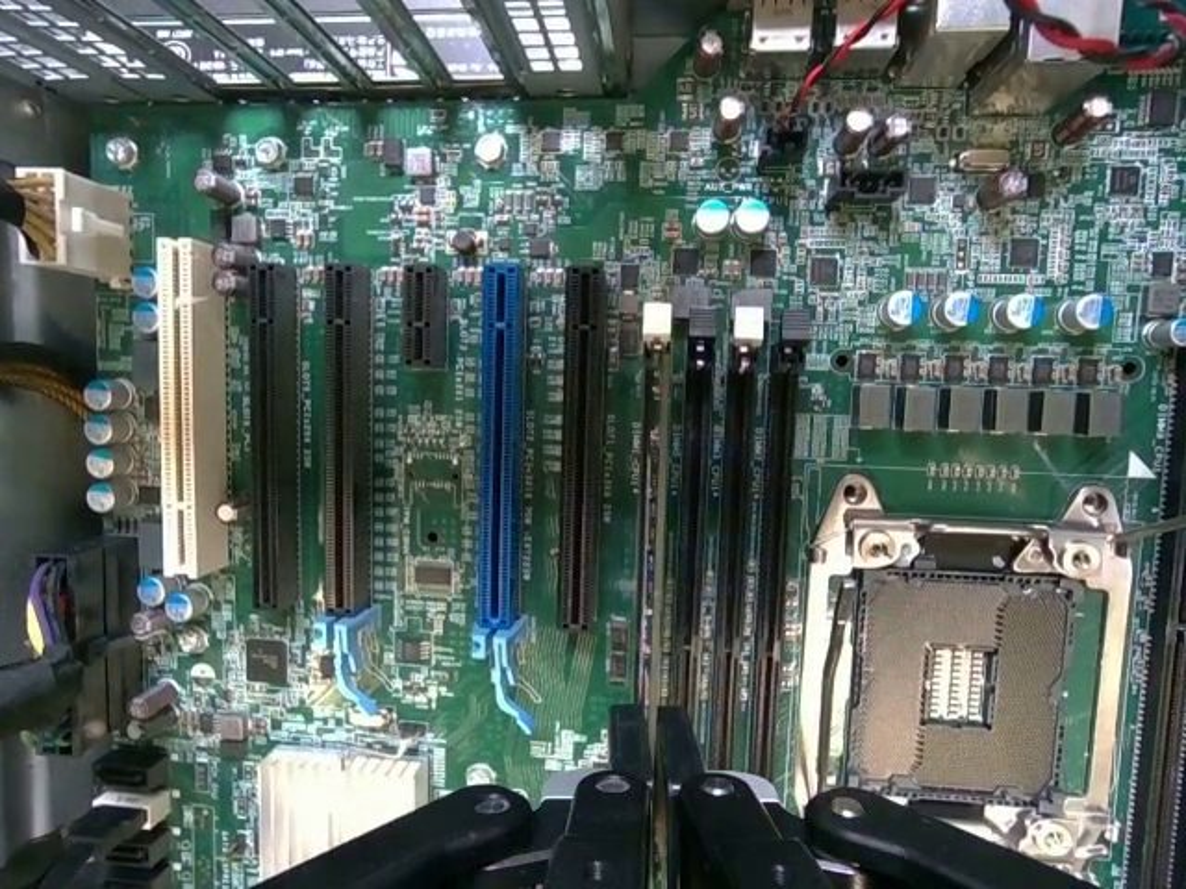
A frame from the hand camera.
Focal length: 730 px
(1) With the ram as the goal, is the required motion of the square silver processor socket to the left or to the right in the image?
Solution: left
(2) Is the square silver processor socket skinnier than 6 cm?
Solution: yes
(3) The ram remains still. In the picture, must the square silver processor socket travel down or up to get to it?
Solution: up
